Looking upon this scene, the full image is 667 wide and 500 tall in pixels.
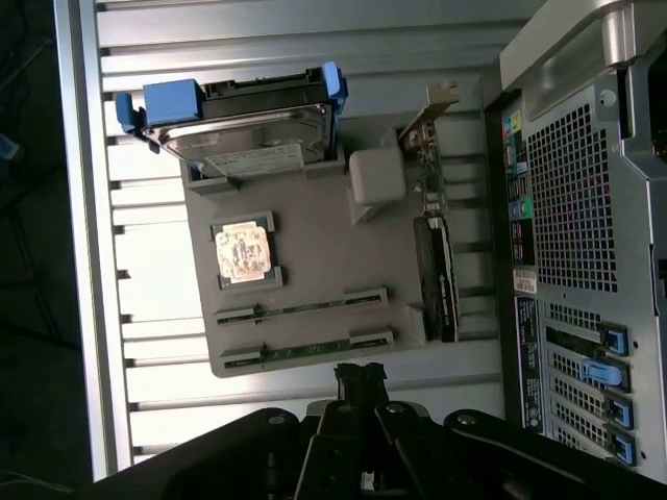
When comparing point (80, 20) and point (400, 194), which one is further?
point (80, 20)

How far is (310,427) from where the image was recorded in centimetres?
10.4

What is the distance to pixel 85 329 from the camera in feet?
1.20

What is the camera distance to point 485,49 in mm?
368

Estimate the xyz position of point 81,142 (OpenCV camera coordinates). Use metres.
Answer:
(-0.223, -0.101, 0.362)

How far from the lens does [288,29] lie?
1.197ft

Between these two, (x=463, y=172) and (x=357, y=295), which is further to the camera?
(x=463, y=172)

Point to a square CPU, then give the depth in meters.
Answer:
(245, 254), 0.341 meters

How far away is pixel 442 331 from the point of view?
11.36 inches

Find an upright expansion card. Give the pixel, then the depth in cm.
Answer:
[436, 282], 28.7 cm

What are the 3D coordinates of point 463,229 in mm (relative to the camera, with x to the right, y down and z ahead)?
(118, -23, 371)

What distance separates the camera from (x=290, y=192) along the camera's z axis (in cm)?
35.3

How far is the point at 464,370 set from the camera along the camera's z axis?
370mm

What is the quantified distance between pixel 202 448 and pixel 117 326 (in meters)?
0.32

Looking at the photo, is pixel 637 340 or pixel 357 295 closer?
pixel 637 340

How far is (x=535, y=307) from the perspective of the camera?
1.087 ft

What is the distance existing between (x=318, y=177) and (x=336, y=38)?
13.2cm

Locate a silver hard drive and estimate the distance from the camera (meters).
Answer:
[245, 120], 0.212 meters

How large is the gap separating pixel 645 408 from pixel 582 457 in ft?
0.57

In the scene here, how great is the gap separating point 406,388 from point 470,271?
0.12m
